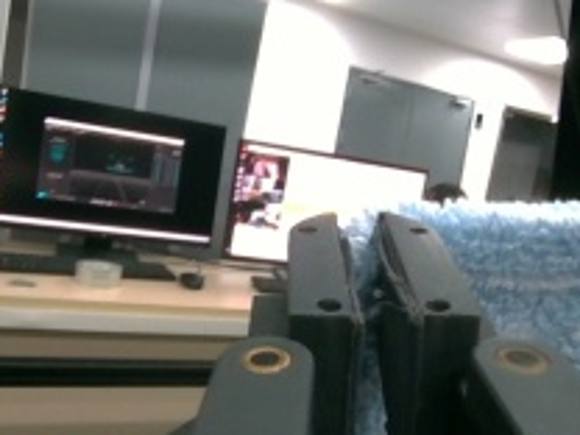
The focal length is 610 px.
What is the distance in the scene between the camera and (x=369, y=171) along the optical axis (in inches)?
72.37

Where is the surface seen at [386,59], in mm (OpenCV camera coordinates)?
(819, -1339, 5162)

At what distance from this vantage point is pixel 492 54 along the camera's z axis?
5.668 meters

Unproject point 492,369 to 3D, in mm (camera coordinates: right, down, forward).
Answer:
(23, 17, 68)

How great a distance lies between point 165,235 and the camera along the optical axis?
170.9 centimetres

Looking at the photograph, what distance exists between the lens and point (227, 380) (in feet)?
0.220

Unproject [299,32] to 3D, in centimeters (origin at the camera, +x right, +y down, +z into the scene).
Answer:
(7.7, -145.3, 476.6)

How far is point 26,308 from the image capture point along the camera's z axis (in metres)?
1.179

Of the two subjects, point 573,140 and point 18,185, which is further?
point 18,185

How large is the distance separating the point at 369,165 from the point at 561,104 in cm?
60.4

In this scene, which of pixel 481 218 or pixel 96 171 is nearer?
pixel 481 218

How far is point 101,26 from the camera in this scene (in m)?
1.771

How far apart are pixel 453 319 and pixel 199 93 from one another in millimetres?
1901

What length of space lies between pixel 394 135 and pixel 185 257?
12.407ft

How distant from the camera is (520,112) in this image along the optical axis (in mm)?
5833

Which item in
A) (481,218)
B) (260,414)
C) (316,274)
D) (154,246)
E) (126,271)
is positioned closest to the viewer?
(260,414)

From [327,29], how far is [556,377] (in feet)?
16.599

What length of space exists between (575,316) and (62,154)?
1.589 m

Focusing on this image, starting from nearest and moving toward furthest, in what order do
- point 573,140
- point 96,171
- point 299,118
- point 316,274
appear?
1. point 316,274
2. point 573,140
3. point 96,171
4. point 299,118

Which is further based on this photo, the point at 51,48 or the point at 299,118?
the point at 299,118

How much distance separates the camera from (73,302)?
4.077 ft

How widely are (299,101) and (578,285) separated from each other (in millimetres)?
4808

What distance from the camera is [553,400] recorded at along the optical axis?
0.205ft
